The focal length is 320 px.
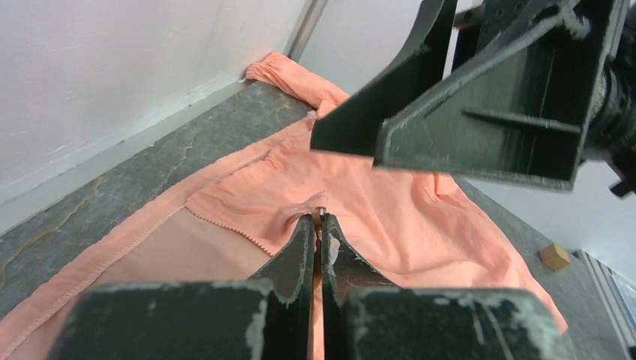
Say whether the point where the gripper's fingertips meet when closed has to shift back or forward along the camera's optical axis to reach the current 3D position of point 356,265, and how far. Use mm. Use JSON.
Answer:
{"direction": "back", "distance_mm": 62}

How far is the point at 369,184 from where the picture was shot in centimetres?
45.5

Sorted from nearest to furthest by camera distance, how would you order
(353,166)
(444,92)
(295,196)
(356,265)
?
(356,265) < (444,92) < (295,196) < (353,166)

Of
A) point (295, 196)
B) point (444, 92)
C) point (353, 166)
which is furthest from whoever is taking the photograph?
point (353, 166)

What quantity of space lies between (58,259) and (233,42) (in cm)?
32.1

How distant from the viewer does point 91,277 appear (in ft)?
0.74

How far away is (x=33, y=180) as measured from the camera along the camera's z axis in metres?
0.26

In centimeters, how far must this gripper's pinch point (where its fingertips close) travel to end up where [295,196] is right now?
22.6

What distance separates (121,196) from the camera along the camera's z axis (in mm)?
279

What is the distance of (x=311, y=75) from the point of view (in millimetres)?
546

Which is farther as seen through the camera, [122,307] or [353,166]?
[353,166]

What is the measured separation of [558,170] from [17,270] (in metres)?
0.31

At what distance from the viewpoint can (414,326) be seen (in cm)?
3.1

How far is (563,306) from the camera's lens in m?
0.50

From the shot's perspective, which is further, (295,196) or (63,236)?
(295,196)

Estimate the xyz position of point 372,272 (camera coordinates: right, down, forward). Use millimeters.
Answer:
(12, 23, 82)

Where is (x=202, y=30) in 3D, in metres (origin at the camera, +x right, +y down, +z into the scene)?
(-0.131, -0.163, 0.349)

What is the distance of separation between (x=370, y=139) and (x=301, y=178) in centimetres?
23.5

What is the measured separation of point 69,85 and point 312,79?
35.7cm

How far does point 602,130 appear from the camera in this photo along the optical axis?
0.17m

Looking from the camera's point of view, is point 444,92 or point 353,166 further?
point 353,166

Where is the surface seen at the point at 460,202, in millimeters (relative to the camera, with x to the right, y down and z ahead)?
(211, 34, 496)

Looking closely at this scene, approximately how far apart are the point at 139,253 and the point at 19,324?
7.6 centimetres

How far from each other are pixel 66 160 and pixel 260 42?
327 millimetres

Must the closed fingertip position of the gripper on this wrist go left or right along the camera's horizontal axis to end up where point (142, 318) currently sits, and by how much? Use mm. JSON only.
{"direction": "left", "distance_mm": 16}

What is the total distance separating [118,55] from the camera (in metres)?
0.26

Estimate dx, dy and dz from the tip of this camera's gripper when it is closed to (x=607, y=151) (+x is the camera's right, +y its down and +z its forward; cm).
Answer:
(16.8, -3.5, 3.9)
